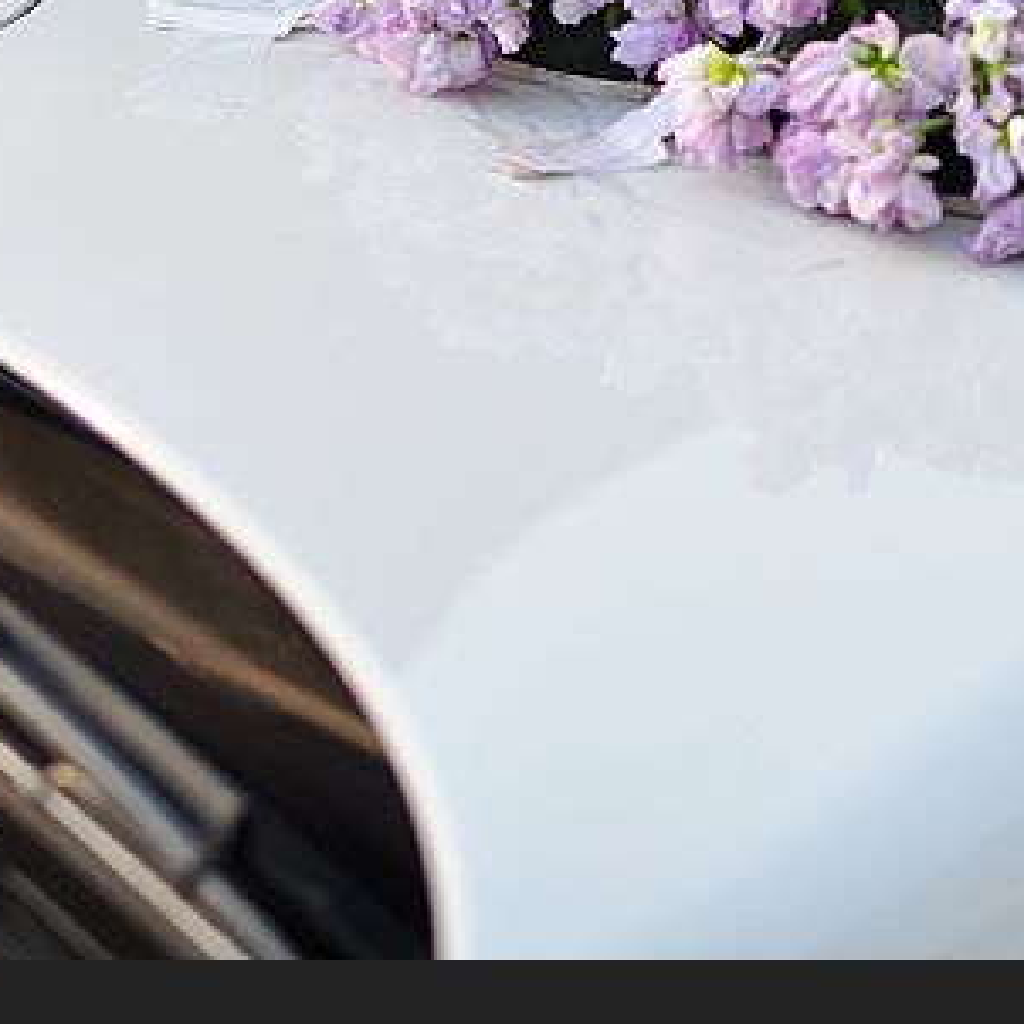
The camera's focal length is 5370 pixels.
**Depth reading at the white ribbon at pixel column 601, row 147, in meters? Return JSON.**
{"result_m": 1.56}

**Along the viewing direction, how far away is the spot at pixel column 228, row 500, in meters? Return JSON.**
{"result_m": 1.37}

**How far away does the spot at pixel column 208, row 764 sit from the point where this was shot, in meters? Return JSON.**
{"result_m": 1.33}

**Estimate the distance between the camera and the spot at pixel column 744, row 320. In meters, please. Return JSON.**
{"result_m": 1.45}

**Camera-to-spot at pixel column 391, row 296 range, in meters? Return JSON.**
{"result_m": 1.45}

